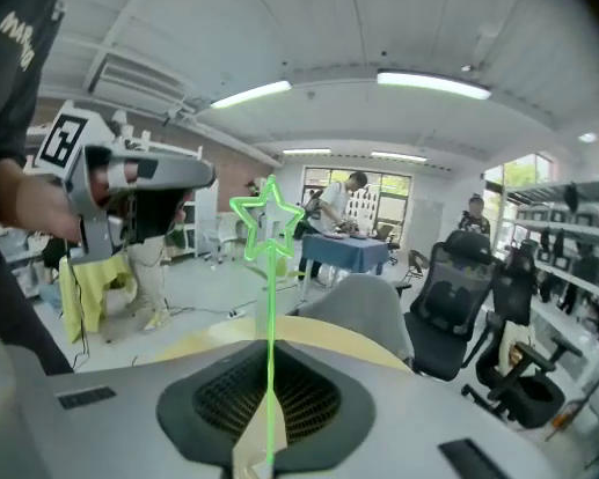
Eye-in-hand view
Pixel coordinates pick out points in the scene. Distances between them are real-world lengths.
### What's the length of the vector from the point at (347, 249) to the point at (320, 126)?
320 cm

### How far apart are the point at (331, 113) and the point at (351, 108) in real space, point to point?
43 cm

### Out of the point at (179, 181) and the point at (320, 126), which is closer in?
the point at (179, 181)

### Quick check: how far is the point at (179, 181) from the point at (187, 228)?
323 cm

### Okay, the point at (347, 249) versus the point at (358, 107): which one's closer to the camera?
the point at (347, 249)

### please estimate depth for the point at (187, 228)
275 cm

